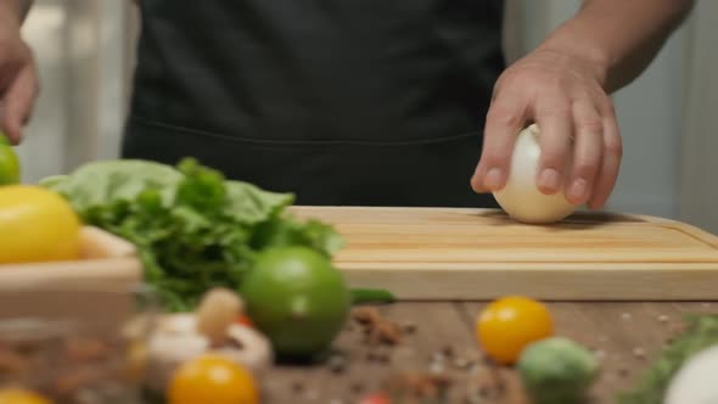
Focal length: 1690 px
Okay, the white onion @ (526,185) versus the mushroom @ (205,338): which one's closer to the camera?
mushroom
Give your best guess for how wide the white onion @ (526,185) is. Answer in cm. Just the number.
7.0
the yellow cherry tomato @ (511,327) how wide
Answer in cm. Just the number.
3.0
Determine whether the green lime @ (296,299) is narrower than 10 cm. Answer yes or no.
yes
How long is the mushroom @ (205,338) physically, in cm? Just the number.
5.4
